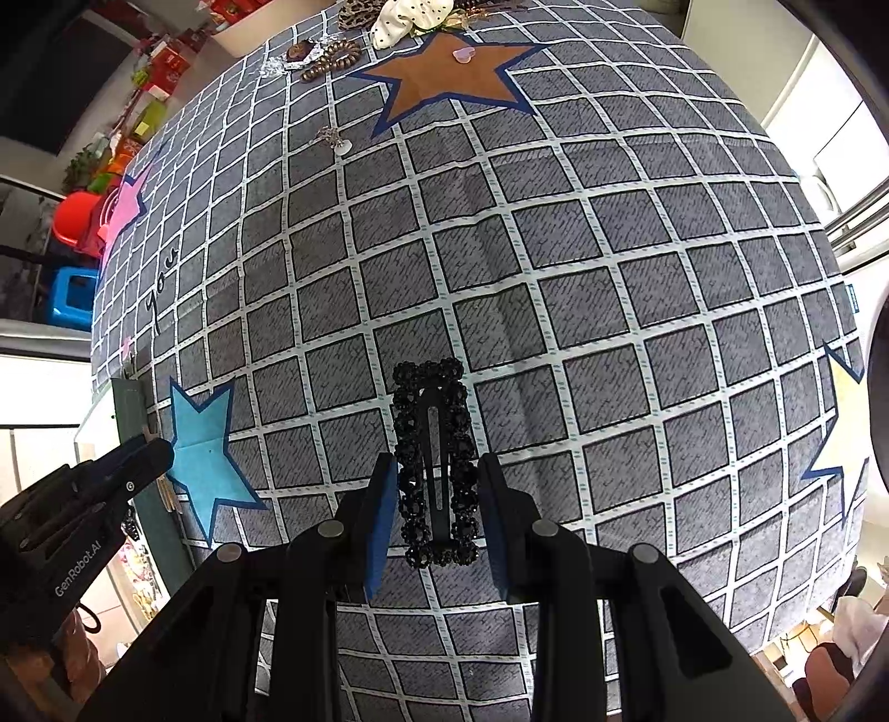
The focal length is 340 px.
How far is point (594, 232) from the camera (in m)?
0.145
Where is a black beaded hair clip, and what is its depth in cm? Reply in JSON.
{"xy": [430, 394], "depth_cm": 12.5}
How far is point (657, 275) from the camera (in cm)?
13.7
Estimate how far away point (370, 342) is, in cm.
17.0
